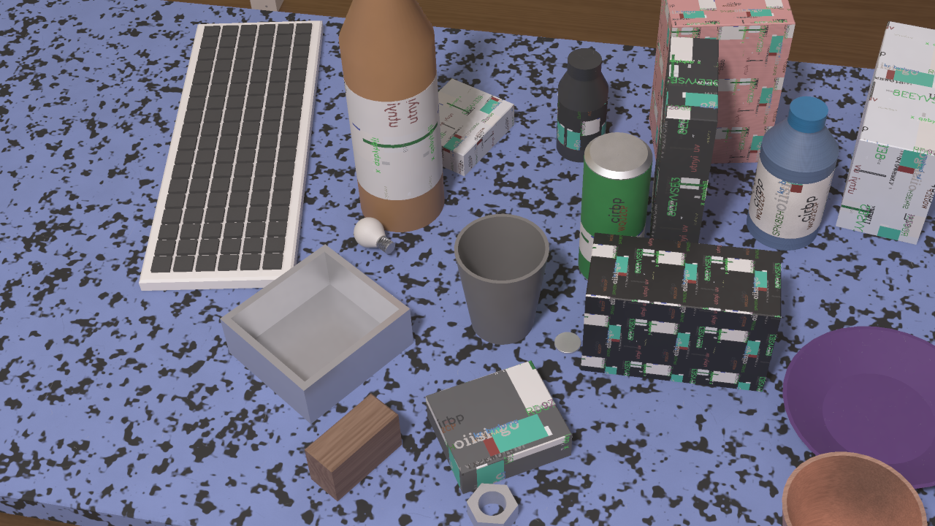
What distance is the can at pixel 613,190 from the camera at? (Unit: cm) Digits only. -> 94.6
What distance is the surface at 903,15 from the camera at? (Unit: cm) Digits only. -> 248.3
What distance is the plate at pixel 867,398 from the camera at? (Unit: cm) Digits only. -> 94.7
What distance is the surface at 874,4 from the camera at? (Unit: cm) Digits only. -> 251.2
What distance is the box at pixel 681,311 from the camera at? (Unit: cm) Digits only. -> 90.4
What distance is the nut at pixel 492,497 from the camera at? (Unit: cm) Digits only. -> 89.3
